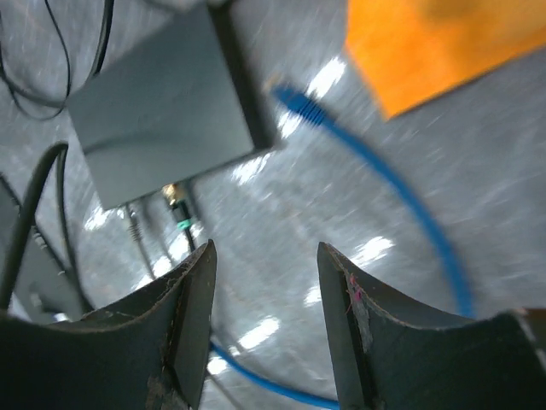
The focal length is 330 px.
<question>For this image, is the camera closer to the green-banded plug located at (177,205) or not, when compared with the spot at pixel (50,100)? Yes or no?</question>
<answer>Yes</answer>
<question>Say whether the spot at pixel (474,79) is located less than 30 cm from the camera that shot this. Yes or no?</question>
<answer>Yes</answer>
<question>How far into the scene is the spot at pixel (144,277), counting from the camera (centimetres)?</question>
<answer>31.5 cm</answer>
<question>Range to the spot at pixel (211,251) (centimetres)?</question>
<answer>13.6 cm</answer>
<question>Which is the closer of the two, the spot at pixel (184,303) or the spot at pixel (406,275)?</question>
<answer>The spot at pixel (184,303)</answer>
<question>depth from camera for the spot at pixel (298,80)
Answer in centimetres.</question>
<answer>21.0 cm</answer>
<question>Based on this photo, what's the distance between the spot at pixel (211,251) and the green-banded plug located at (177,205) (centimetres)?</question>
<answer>13.1 cm</answer>
